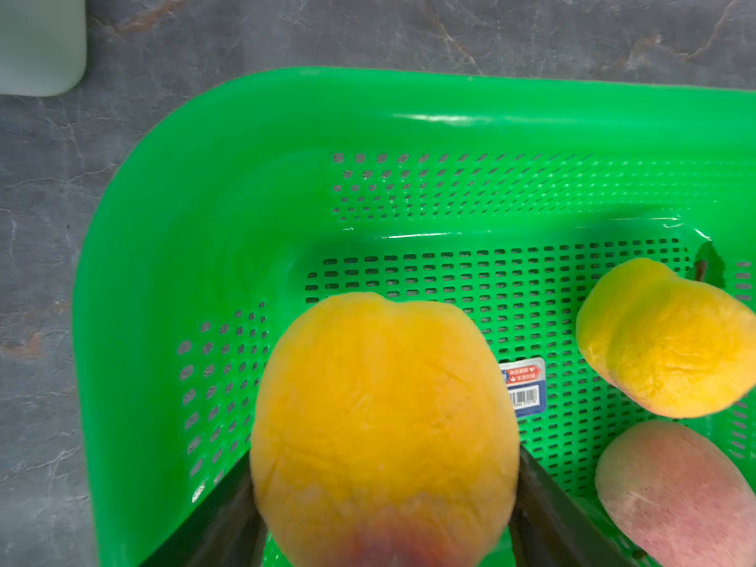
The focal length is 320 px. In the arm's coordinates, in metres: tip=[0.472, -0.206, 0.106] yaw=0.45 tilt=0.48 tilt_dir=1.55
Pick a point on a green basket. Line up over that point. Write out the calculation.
Green basket: pixel (469, 192)
Spot straight below the gripper: (385, 459)
Gap right in the image ≈ 0.050 m
Gap up in the image ≈ 0.086 m
Image right, in the arm's axes = (cos(yaw), sin(yaw)) = (cos(0.45), sin(0.45)) = (0.900, 0.435)
Image up, in the arm's axes = (-sin(yaw), cos(yaw)) = (-0.435, 0.900)
Move = gap right * image right + gap up * image up = 0.050 * (0.900, 0.435) + 0.086 * (-0.435, 0.900) = (0.008, 0.099) m
Goal = tip + move = (0.472, -0.206) + (0.008, 0.099) = (0.480, -0.107) m
Distance to move = sqrt(0.008^2 + 0.099^2) = 0.099 m
Lined up to begin with (within 0.02 m)? 0.099 >= 0.02, so no
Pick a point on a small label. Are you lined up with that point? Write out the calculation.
Small label: pixel (526, 373)
Spot straight below the gripper: (385, 459)
Gap right in the image ≈ 0.115 m
Gap up in the image ≈ -0.011 m, after correcting for the viewing angle (in raw pixels, the point is above the landing spot)
Image right, in the arm's axes = (cos(yaw), sin(yaw)) = (cos(0.45), sin(0.45)) = (0.900, 0.435)
Image up, in the arm's axes = (-sin(yaw), cos(yaw)) = (-0.435, 0.900)
Move = gap right * image right + gap up * image up = 0.115 * (0.900, 0.435) + (-0.011) * (-0.435, 0.900) = (0.108, 0.040) m
Goal = tip + move = (0.472, -0.206) + (0.108, 0.040) = (0.580, -0.166) m
Distance to move = sqrt(0.108^2 + 0.040^2) = 0.115 m
Lined up (within 0.02 m)? 0.115 >= 0.02, so no
